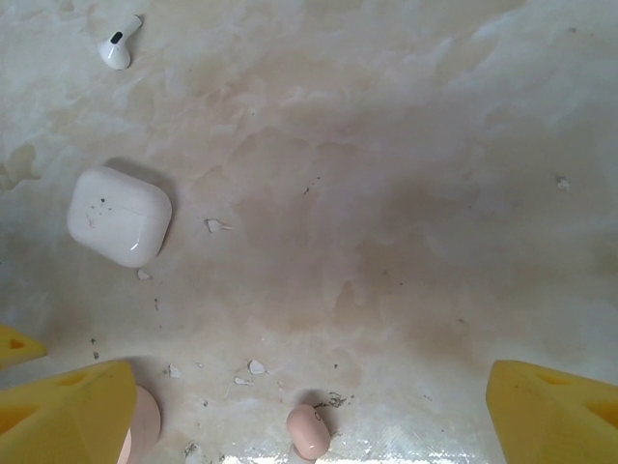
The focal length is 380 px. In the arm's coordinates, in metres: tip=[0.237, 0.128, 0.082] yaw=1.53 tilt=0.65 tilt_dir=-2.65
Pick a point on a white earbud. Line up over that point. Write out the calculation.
White earbud: at (112, 50)
Spot straight below the gripper: (373, 335)
Offset right in the image ≈ -0.138 m
Offset up in the image ≈ 0.149 m
Image right, in the arm's axes = (cos(yaw), sin(yaw)) = (cos(1.53), sin(1.53)) = (0.041, 0.999)
Image up, in the arm's axes = (-sin(yaw), cos(yaw)) = (-0.999, 0.041)
Move = offset right × image right + offset up × image up = -0.138 × (0.041, 0.999) + 0.149 × (-0.999, 0.041) = (-0.155, -0.132) m
Target = tip + move = (0.237, 0.128) + (-0.155, -0.132) = (0.082, -0.004) m
Distance to move = √((-0.155)² + (-0.132)²) = 0.204 m
Lined up before the move (within 0.02 m)? 0.204 ≥ 0.02, so no
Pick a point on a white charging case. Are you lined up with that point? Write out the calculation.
White charging case: at (119, 213)
Spot straight below the gripper: (373, 335)
Offset right in the image ≈ -0.120 m
Offset up in the image ≈ 0.056 m
Image right, in the arm's axes = (cos(yaw), sin(yaw)) = (cos(1.53), sin(1.53)) = (0.041, 0.999)
Image up, in the arm's axes = (-sin(yaw), cos(yaw)) = (-0.999, 0.041)
Move = offset right × image right + offset up × image up = -0.120 × (0.041, 0.999) + 0.056 × (-0.999, 0.041) = (-0.061, -0.118) m
Target = tip + move = (0.237, 0.128) + (-0.061, -0.118) = (0.176, 0.010) m
Distance to move = √((-0.061)² + (-0.118)²) = 0.133 m
Lined up (within 0.02 m)? 0.133 ≥ 0.02, so no
